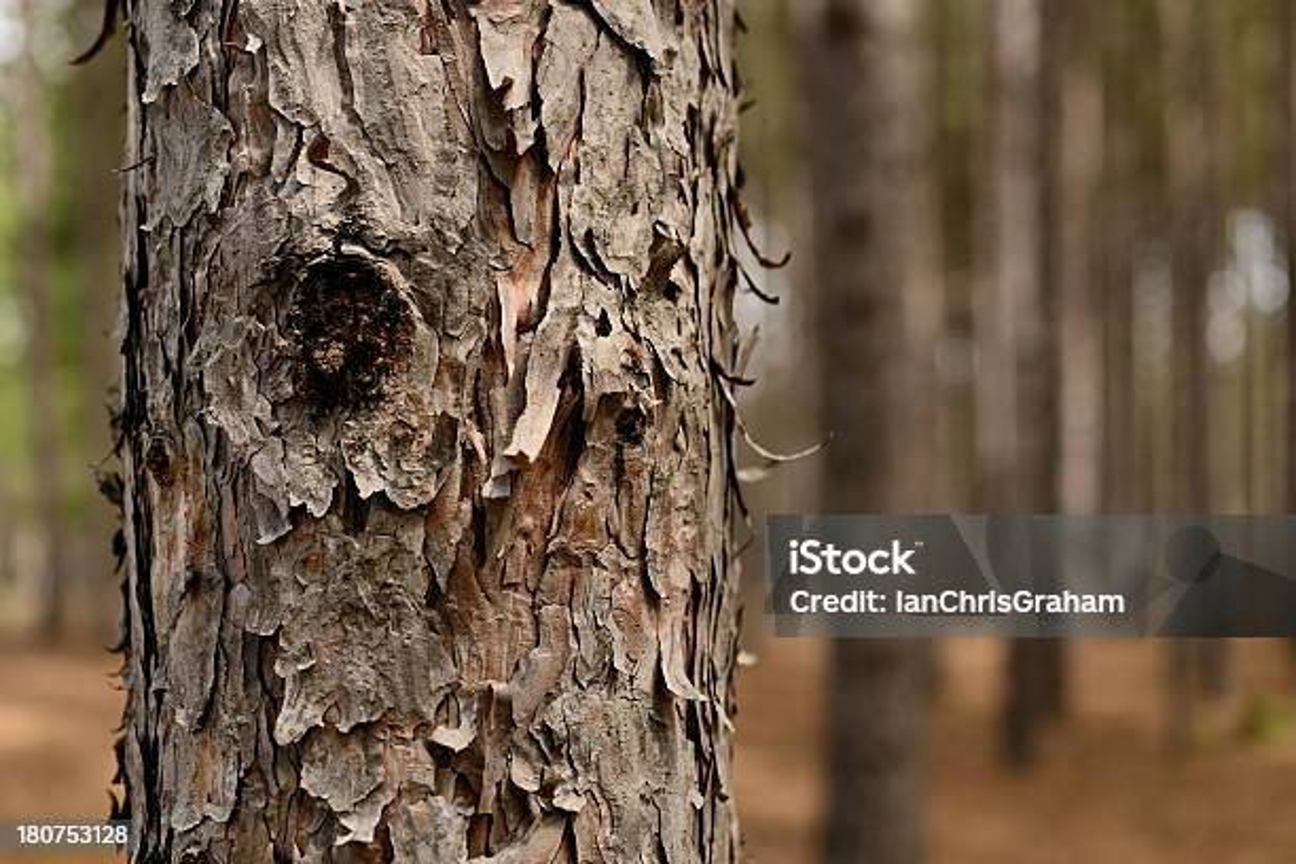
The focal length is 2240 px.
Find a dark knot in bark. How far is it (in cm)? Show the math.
Pixel: (348, 333)
Endpoints: (344, 407), (352, 257)
Span in pixels = sqrt((352 - 344)**2 + (407 - 257)**2) = 150 px
True span ~ 6.3 cm
Distance = focal length * true span / span in pixels = 2240 * 6.3 / 150 = 94.1 cm
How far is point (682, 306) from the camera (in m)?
0.955
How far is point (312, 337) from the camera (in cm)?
93.8
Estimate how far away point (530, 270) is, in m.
0.942
